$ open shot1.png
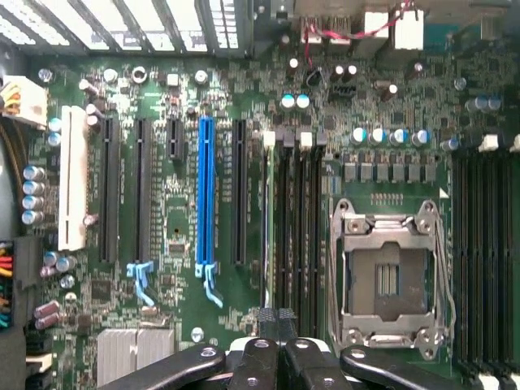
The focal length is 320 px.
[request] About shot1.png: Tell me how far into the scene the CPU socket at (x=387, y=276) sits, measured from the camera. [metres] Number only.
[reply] 0.205
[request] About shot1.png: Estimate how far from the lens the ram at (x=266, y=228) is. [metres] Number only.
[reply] 0.205
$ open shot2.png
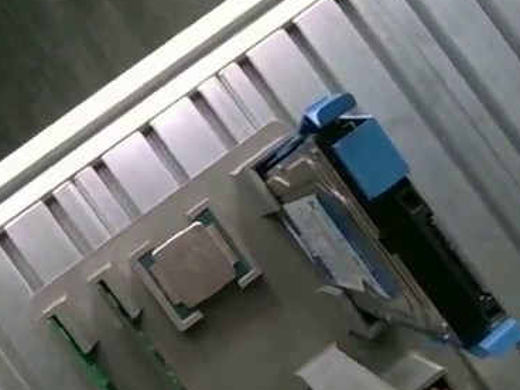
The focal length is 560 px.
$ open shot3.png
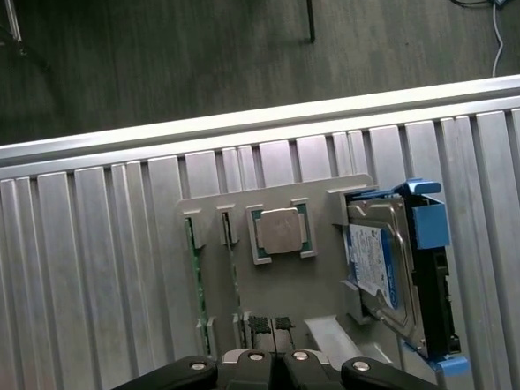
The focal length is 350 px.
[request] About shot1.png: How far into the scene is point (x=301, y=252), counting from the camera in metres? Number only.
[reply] 0.204
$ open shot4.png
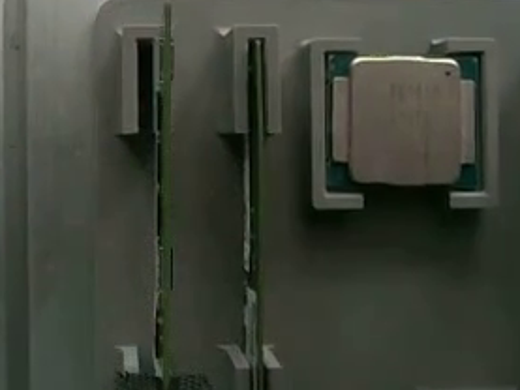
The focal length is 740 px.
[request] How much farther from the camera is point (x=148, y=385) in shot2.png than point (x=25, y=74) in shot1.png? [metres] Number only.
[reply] 0.143
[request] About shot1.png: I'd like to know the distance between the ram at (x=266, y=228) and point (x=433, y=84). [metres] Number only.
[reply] 0.147
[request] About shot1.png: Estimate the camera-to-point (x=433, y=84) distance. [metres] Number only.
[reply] 0.212
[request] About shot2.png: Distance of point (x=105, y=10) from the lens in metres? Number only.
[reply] 1.220
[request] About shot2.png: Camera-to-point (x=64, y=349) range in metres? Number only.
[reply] 0.346
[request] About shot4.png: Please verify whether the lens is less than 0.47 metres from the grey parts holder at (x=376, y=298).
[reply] yep
